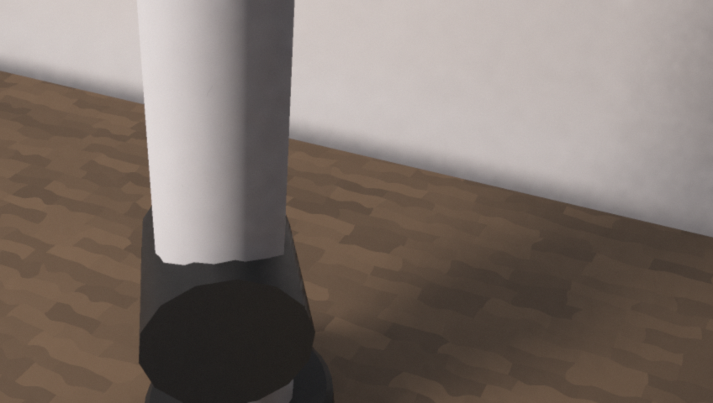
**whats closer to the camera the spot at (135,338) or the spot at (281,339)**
the spot at (281,339)

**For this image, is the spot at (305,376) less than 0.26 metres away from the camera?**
no

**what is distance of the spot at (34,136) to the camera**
0.830 metres

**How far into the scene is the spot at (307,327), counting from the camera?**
0.406 metres

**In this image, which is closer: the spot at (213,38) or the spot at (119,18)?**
the spot at (213,38)

